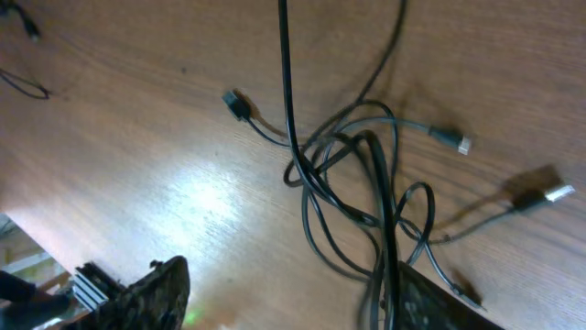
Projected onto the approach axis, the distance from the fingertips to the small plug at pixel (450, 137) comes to 0.12 m.
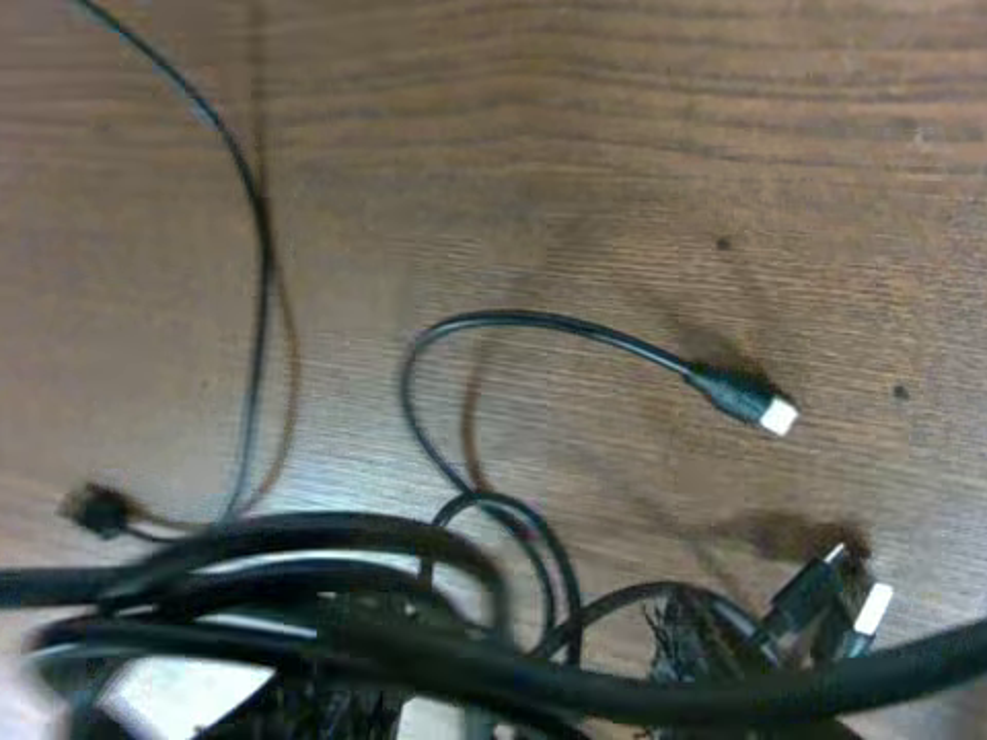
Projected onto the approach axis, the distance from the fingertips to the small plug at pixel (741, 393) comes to 0.07 m.
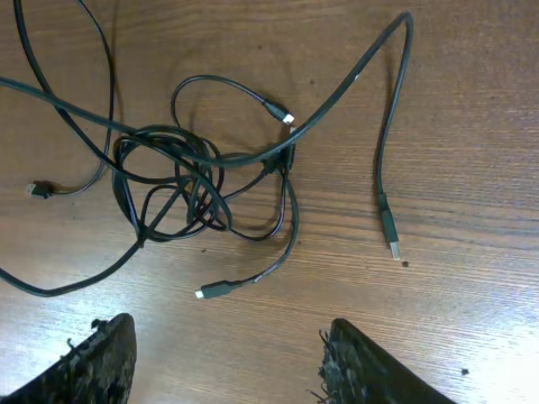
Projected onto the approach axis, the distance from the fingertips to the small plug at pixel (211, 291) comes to 0.20 m.
